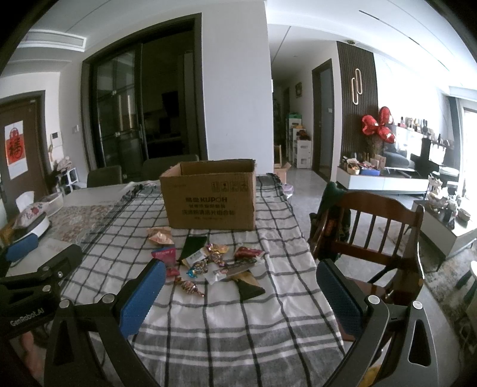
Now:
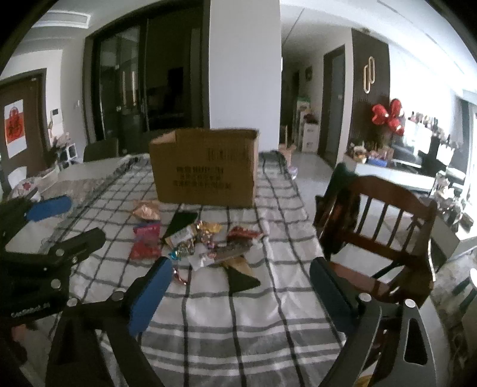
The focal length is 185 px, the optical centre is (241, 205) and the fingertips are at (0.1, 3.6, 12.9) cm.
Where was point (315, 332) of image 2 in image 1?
[312, 326]
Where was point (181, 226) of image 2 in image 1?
[195, 249]
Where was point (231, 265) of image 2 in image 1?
[240, 278]
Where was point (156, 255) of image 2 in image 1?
[174, 274]
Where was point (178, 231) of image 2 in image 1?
[193, 253]
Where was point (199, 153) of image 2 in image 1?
[205, 185]
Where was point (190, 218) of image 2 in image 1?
[201, 241]
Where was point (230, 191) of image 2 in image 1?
[234, 217]
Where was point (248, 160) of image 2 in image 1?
[248, 190]
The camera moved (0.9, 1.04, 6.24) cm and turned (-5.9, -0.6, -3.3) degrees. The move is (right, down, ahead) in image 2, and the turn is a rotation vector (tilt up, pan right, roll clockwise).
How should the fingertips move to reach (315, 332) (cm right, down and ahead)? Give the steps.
Same point in image 1: (312, 326)
Lens distortion: too large to triangulate
Estimated depth ~ 16.9 cm
Right of the camera ~ 9.0 cm
Down from the camera ~ 15.3 cm
From the fingertips = (right, down, depth) - fingertips = (9.0, 15.3, 16.9) - (0.1, 3.6, 12.9) = (8.9, 11.7, 4.0) cm
Between the fingers? no
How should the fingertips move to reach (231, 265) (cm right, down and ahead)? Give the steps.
Same point in image 1: (240, 278)
Lens distortion: small
With the camera's turn undone = (240, 278) rotated by (5.9, 0.6, 3.3) degrees = (238, 257)
Shift in y = 257 - 265 = -8 px, too small to triangulate
Estimated depth ~ 25.9 cm
Right of the camera ~ -1.4 cm
Down from the camera ~ 8.8 cm
From the fingertips = (right, down, depth) - fingertips = (-1.4, 8.8, 25.9) - (0.1, 3.6, 12.9) = (-1.5, 5.2, 13.0) cm
Between the fingers? no
